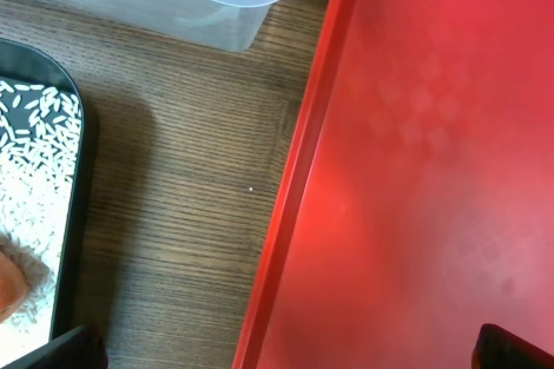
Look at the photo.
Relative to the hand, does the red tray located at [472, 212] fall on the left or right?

right

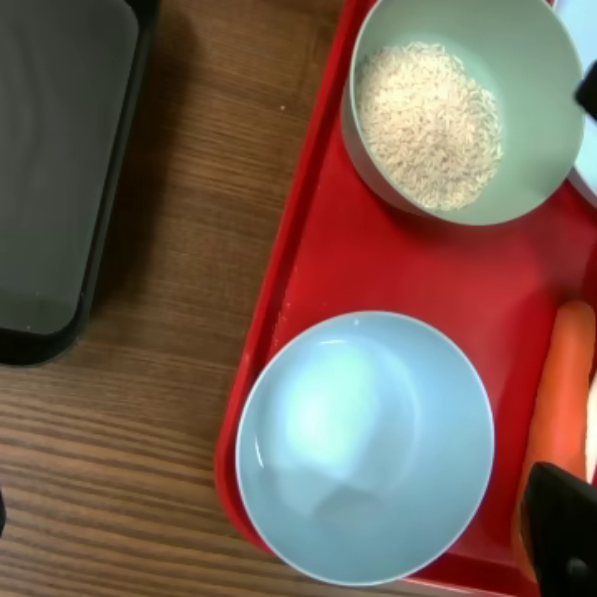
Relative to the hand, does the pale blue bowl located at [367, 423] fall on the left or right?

right

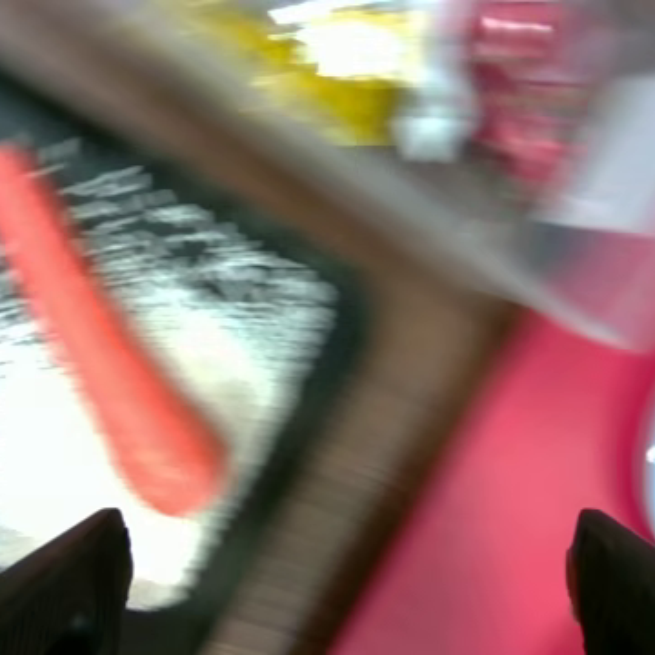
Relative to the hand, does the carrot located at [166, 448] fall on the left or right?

left

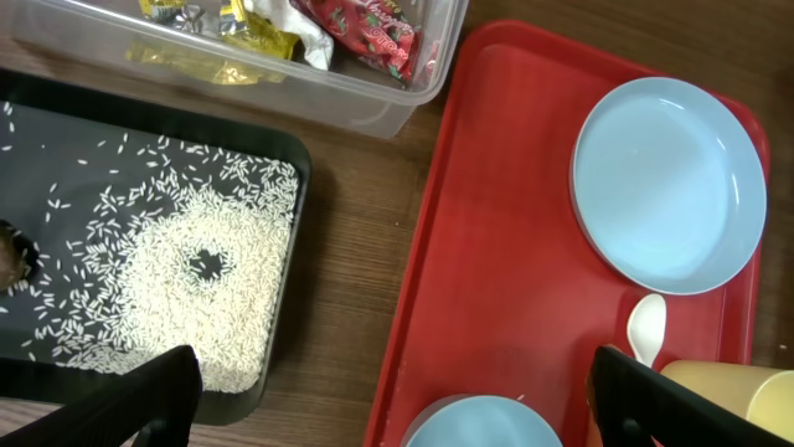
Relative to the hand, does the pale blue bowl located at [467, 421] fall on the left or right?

right

